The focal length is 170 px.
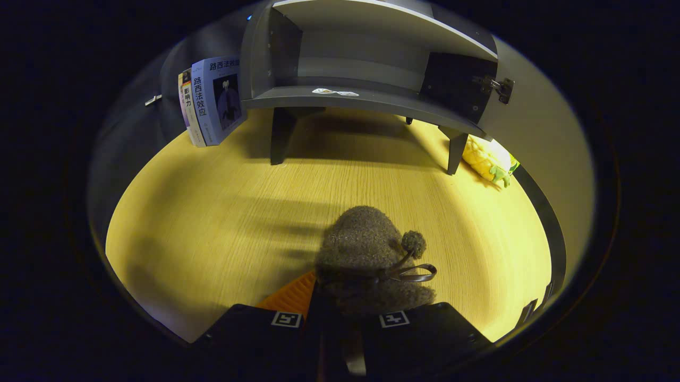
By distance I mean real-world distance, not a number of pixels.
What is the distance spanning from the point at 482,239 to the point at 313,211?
0.831ft

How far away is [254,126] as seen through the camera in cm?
34.6

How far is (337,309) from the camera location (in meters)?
0.083

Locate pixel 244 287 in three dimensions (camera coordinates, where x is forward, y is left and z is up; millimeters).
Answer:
(131, 99, -103)

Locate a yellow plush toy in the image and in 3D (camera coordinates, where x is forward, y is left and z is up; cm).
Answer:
[486,159], at (26.3, -29.5, 9.2)

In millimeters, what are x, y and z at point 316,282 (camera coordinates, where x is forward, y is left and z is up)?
(117, 21, -74)

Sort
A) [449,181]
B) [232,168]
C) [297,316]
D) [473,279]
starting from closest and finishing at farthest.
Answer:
[297,316] < [473,279] < [232,168] < [449,181]

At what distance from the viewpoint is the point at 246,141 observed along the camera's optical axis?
29.7 centimetres

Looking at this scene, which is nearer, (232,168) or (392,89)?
(232,168)

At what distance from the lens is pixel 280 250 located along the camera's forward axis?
16.6 cm

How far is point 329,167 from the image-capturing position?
0.858 feet

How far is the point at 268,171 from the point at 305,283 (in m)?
0.197

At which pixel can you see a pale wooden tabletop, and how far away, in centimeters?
(223,212), 18.5 centimeters

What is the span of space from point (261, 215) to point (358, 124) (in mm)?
323

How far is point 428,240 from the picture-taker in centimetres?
19.2

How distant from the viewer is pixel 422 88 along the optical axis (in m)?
0.364

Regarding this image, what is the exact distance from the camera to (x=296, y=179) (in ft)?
0.778

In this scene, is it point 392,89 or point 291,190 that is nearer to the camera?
point 291,190

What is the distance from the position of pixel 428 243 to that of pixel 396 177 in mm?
127
